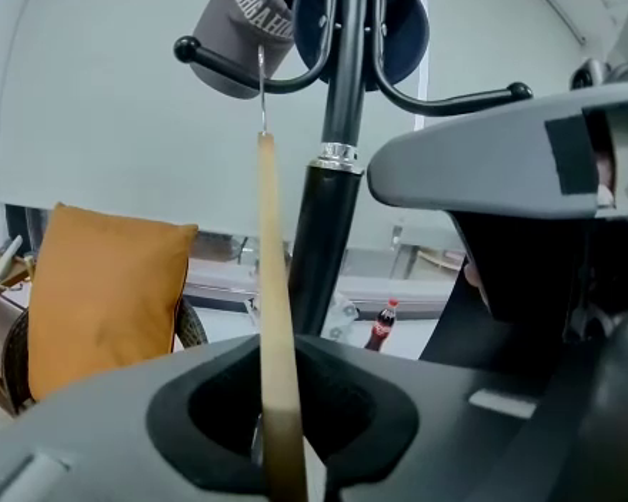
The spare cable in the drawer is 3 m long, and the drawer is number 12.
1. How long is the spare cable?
3 m
2. If I'm looking through this camera, how far away is the pale strip at column 270, row 297? I need it in cm.
about 9.8 cm
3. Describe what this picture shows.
A close view past a grey and black gripper shows a pale wooden hanger seen edge-on, a black coat rack with hats, an orange cushion on the left and a cola bottle with a red cap in the background.
4. I need to know which is nearer the camera, the surface at column 163, row 171 or the surface at column 169, row 258.
the surface at column 169, row 258
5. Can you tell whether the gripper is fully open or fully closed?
Not clearly from this view
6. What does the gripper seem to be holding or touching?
A pale wooden hanger, seen edge-on
